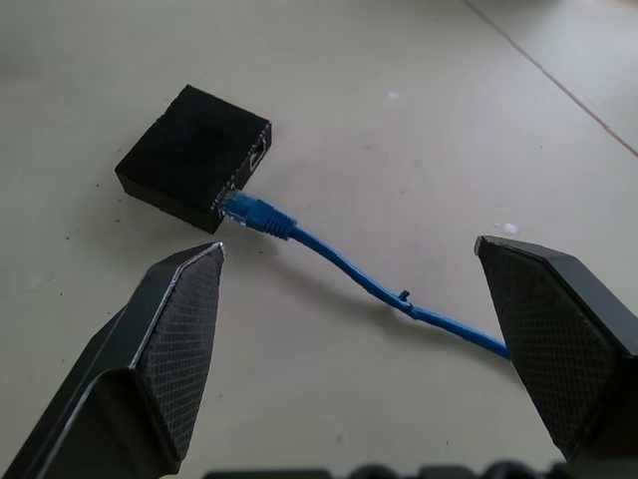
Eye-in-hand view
How far from point column 299, row 208 is point column 399, row 150?
[a] 4.0 centimeters [b] 12.0 centimeters [c] 20.7 centimeters [d] 6.9 centimeters
d

what is distance of point column 349, row 310 to the camera
[a] 17.1 centimeters [b] 33.8 centimeters [c] 66.7 centimeters
a

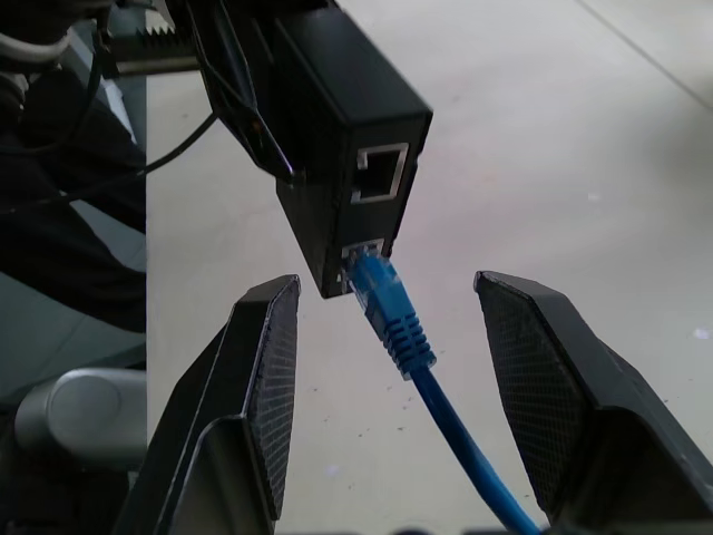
How far from point column 340, row 42 is point column 155, row 250?
[a] 22.6 centimeters [b] 42.0 centimeters [c] 145.1 centimeters [d] 78.1 centimeters
a

what is distance of point column 350, row 225 to the camera
[a] 9.8 centimeters [b] 4.6 centimeters
a

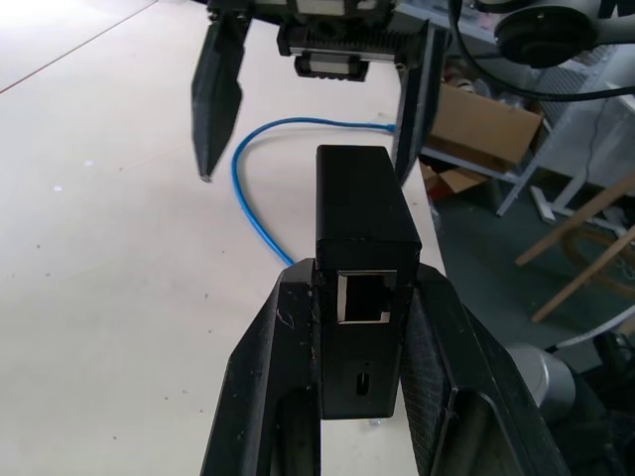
How far from the small black box located at column 364, row 249 is point column 518, row 32?
[a] 11.7 centimeters [b] 22.3 centimeters
b

what is distance of the small black box located at column 364, row 249 to the camera
[a] 3.9 centimeters [b] 7.5 centimeters [c] 27.5 centimeters [d] 14.4 centimeters
b

